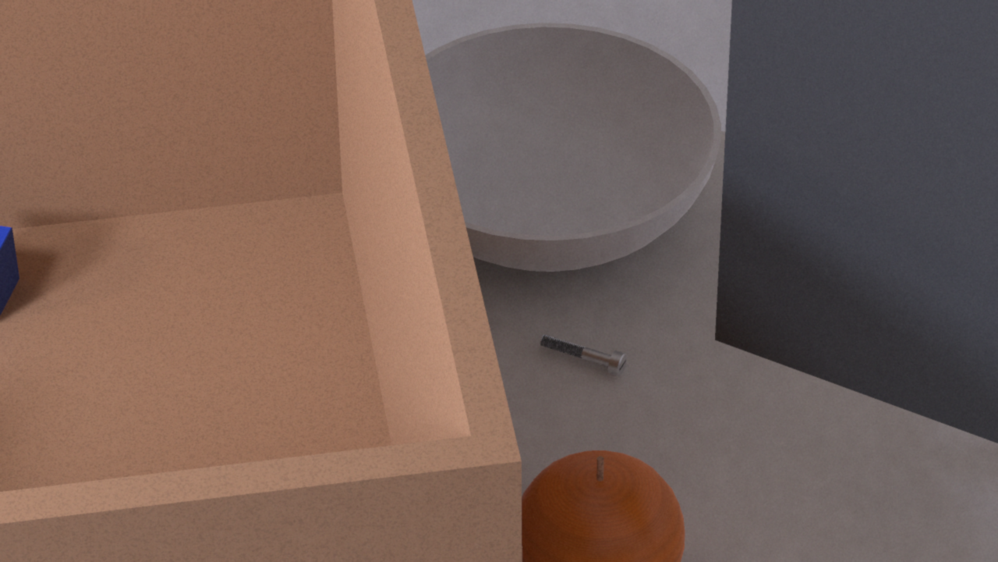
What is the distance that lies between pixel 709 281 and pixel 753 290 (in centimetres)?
20.7

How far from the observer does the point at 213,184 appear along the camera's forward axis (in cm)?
132.7

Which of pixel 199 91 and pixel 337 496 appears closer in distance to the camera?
pixel 337 496

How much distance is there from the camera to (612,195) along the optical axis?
4.387 ft

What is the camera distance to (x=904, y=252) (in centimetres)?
104.8

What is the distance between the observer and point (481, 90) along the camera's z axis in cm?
136.0

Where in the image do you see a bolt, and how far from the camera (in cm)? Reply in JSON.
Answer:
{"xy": [588, 353], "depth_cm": 126.0}

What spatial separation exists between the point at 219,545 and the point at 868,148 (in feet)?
0.853

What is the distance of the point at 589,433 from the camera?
1235 mm

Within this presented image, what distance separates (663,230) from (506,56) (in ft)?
0.417

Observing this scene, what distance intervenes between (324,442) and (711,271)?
18.6 cm

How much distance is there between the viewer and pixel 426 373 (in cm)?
104.0

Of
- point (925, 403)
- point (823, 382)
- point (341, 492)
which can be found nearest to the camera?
point (341, 492)

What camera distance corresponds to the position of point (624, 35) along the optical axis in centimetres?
135.2

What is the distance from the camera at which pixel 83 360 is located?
4.149 ft

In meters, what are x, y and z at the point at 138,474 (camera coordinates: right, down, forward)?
(-0.138, 0.074, 1.216)

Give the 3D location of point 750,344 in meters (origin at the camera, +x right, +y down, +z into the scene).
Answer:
(0.088, 0.022, 1.111)

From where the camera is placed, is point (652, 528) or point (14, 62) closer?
point (652, 528)
